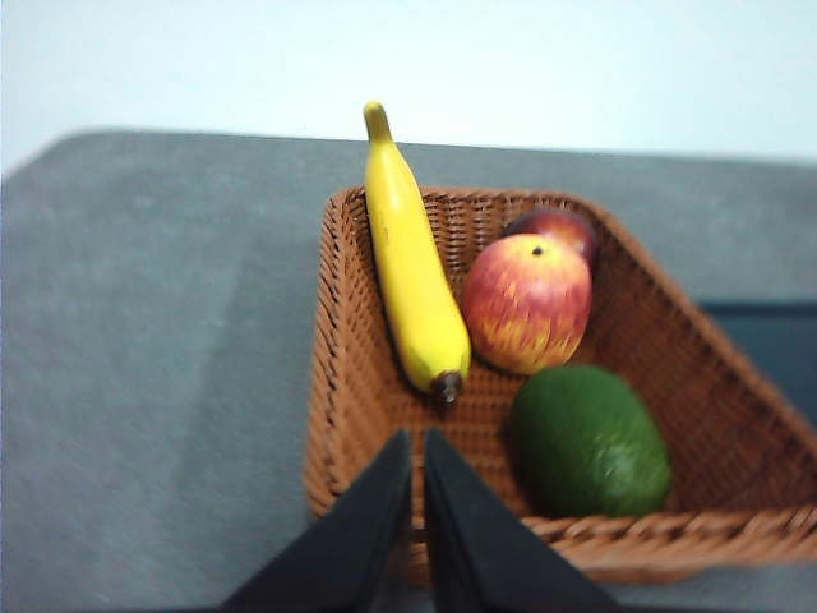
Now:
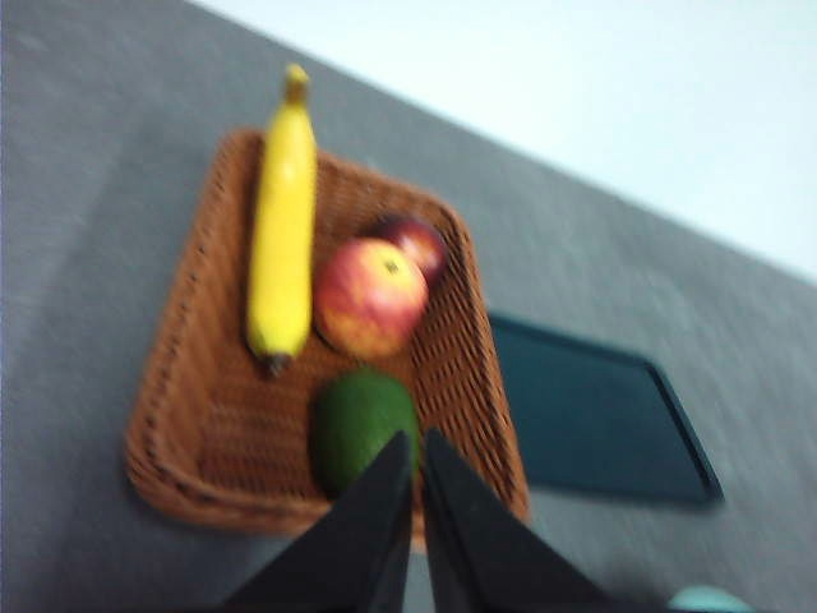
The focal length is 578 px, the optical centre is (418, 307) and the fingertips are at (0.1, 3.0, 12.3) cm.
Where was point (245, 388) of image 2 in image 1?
[421, 432]
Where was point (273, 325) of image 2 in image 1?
[431, 346]
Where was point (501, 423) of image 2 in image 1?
[757, 387]
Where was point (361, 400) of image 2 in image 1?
[563, 391]
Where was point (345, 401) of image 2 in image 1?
[543, 400]
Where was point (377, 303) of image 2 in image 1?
[537, 292]
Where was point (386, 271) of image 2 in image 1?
[534, 257]
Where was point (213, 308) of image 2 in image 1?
[362, 349]
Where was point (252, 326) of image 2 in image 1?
[409, 358]
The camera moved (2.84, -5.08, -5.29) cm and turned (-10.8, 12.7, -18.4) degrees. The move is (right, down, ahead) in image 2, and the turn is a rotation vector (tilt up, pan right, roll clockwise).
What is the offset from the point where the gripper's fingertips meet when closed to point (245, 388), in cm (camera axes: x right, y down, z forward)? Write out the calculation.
In image 1: (421, 432)
Lens distortion: small
Without the rotation = (421, 432) rotated by (10.8, -12.7, 18.4) degrees = (271, 298)
Disparity in y = 298 - 388 = -90 px
Pixels from centre = 298 - 307 = -9 px
Depth = (focal length * move down - pixels from centre * move ahead) / disparity = (578 * (-5.08) - (-9) * (-5.29)) / (-90) = (-2936.24 - 47.61) / (-90) = -2983.85 / (-90) = 33.2 cm
Right of the camera = (x - centre x) * depth / focal length = (245 - 418) * 33.2 / 578 = -9.9 cm
Down from the camera = (y - centre y) * depth / focal length = (388 - 307) * 33.2 / 578 = 4.7 cm
From the fingertips = (right, down, depth) - fingertips = (-9.9, 4.7, 33.2) - (0.1, 3.0, 12.3) = (-10.0, 1.7, 20.9) cm
Between the fingers? no
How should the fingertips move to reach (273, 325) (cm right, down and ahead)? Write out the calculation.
In image 1: (431, 346)
Lens distortion: small
Without the rotation = (431, 346) rotated by (10.8, -12.7, 18.4) degrees = (307, 219)
Disparity in y = 219 - 325 = -106 px
Pixels from centre = 219 - 307 = -88 px
Depth = (focal length * move down - pixels from centre * move ahead) / disparity = (578 * (-5.08) - (-88) * (-5.29)) / (-106) = (-2936.24 - 465.52) / (-106) = -3401.76 / (-106) = 32.1 cm
Right of the camera = (x - centre x) * depth / focal length = (273 - 418) * 32.1 / 578 = -8.1 cm
Down from the camera = (y - centre y) * depth / focal length = (325 - 307) * 32.1 / 578 = 1.0 cm
From the fingertips = (right, down, depth) - fingertips = (-8.1, 1.0, 32.1) - (0.1, 3.0, 12.3) = (-8.2, -2.0, 19.8) cm
Between the fingers? no
